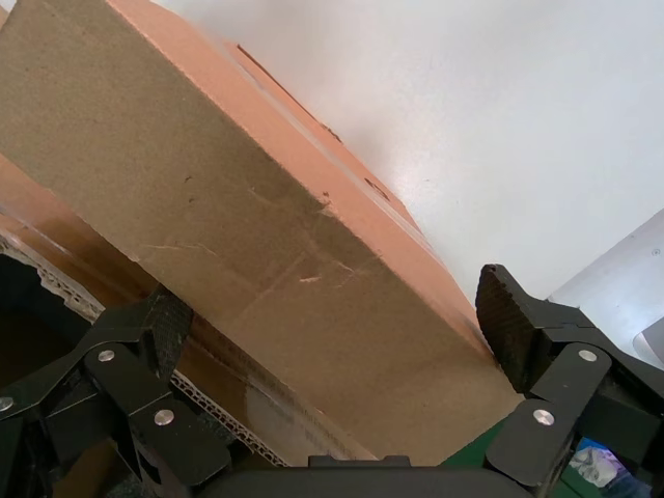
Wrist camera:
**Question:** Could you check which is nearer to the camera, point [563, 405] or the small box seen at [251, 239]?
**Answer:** point [563, 405]

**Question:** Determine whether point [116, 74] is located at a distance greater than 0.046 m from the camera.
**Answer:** yes

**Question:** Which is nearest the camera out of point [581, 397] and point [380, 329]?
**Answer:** point [581, 397]

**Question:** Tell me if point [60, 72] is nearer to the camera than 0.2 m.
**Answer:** yes

